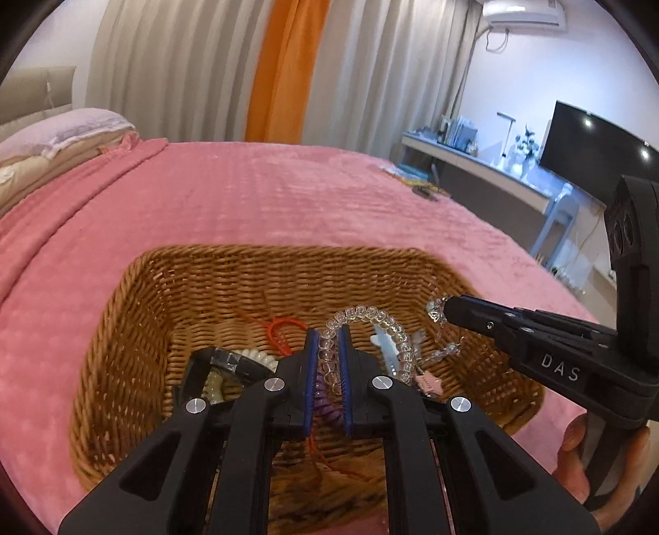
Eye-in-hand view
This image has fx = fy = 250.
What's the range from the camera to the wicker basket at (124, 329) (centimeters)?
about 11.4 centimeters
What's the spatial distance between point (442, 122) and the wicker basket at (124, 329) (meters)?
about 2.461 meters
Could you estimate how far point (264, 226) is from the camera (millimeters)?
about 360 millimeters
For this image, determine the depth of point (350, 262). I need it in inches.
about 8.7 inches
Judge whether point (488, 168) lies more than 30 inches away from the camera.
yes
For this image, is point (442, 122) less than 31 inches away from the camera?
no
